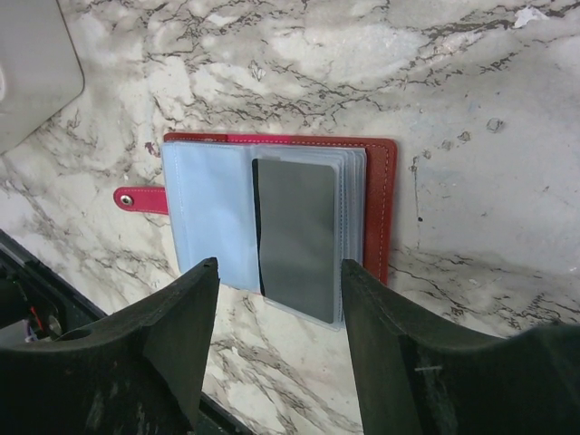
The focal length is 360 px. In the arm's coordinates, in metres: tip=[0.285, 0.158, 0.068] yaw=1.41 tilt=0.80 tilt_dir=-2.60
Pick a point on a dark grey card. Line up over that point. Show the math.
Dark grey card: pixel (294, 192)
Spot straight below the gripper: (323, 240)
Offset right in the picture ≈ -0.017 m
Offset up in the picture ≈ 0.024 m
Picture right, in the arm's axes = (cos(yaw), sin(yaw)) = (cos(1.41), sin(1.41)) = (0.160, 0.987)
Picture up, in the arm's axes = (-sin(yaw), cos(yaw)) = (-0.987, 0.160)
Move = offset right × picture right + offset up × picture up = -0.017 × (0.160, 0.987) + 0.024 × (-0.987, 0.160) = (-0.026, -0.013) m
Goal = tip + move = (0.285, 0.158) + (-0.026, -0.013) = (0.259, 0.145) m
Length of the move = √((-0.026)² + (-0.013)²) = 0.029 m
Lined up already (within 0.02 m)? 0.029 ≥ 0.02, so no
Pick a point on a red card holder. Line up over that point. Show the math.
Red card holder: pixel (146, 199)
Spot straight below the gripper: (323, 240)
Offset right in the picture ≈ -0.157 m
Offset up in the picture ≈ 0.002 m
Picture right, in the arm's axes = (cos(yaw), sin(yaw)) = (cos(1.41), sin(1.41)) = (0.160, 0.987)
Picture up, in the arm's axes = (-sin(yaw), cos(yaw)) = (-0.987, 0.160)
Move = offset right × picture right + offset up × picture up = -0.157 × (0.160, 0.987) + 0.002 × (-0.987, 0.160) = (-0.027, -0.155) m
Goal = tip + move = (0.285, 0.158) + (-0.027, -0.155) = (0.258, 0.003) m
Length of the move = √((-0.027)² + (-0.155)²) = 0.157 m
Lined up already (within 0.02 m)? 0.157 ≥ 0.02, so no
